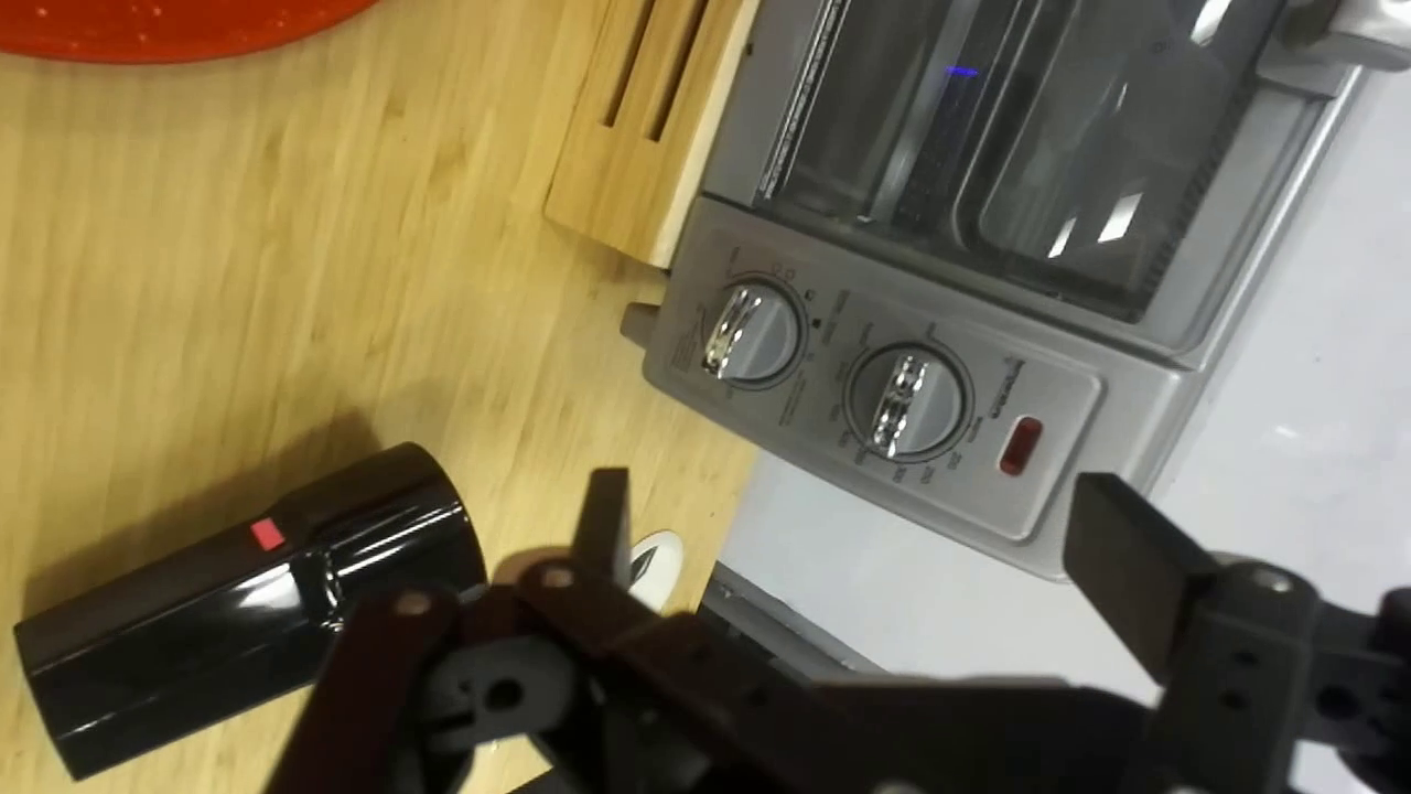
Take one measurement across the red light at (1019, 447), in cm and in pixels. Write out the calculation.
Real size: about 2.1 cm
Opposite edges: (1007, 474), (1034, 418)
Size in pixels = sqrt((1034 - 1007)^2 + (474 - 418)^2) = 62 px
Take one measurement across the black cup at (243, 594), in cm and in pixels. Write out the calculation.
Real size: about 6.1 cm
Opposite edges: (215, 535), (290, 692)
Size in pixels = sqrt((290 - 215)^2 + (692 - 535)^2) = 174 px
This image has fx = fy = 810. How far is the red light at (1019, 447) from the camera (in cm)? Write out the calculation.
Distance = focal length * real size / size in pixels = 810 * 2.1 / 62 = 27.4 cm
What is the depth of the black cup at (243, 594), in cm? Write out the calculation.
Distance = focal length * real size / size in pixels = 810 * 6.1 / 174 = 28.4 cm
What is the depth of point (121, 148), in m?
0.229
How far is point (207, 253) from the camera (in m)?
0.259
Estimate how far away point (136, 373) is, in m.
0.258
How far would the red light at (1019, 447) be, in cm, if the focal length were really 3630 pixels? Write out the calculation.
Distance = focal length * real size / size in pixels = 3630 * 2.1 / 62 = 123.0 cm
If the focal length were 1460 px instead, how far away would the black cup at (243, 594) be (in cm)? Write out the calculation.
Distance = focal length * real size / size in pixels = 1460 * 6.1 / 174 = 51.2 cm
